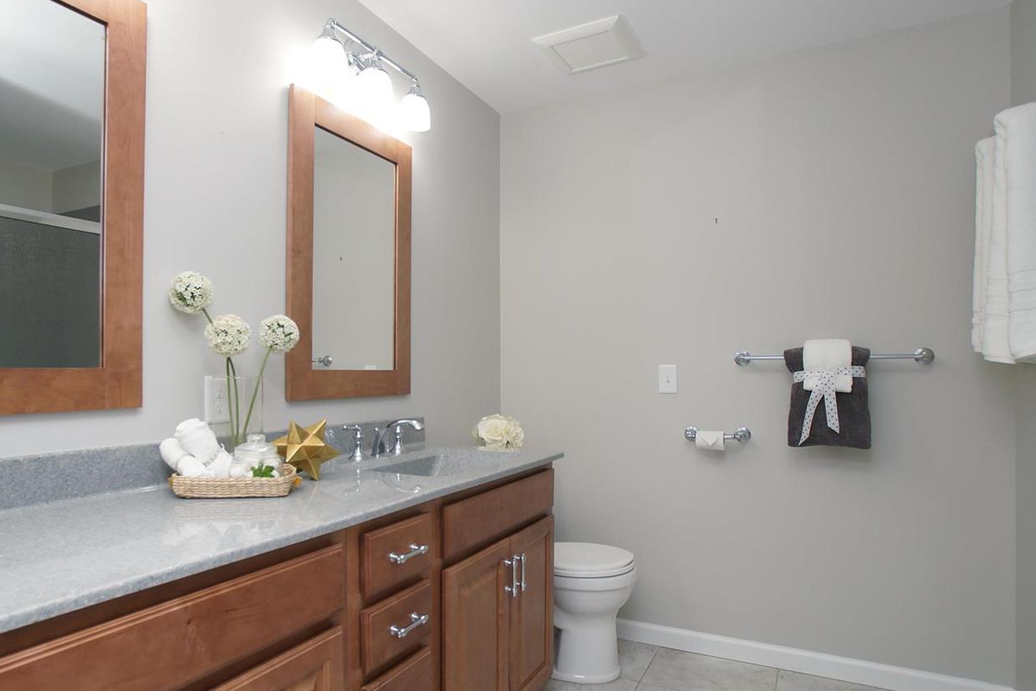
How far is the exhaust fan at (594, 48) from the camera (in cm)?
228.5
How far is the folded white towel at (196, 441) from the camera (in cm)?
136.0
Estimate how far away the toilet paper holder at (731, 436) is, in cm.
238.3
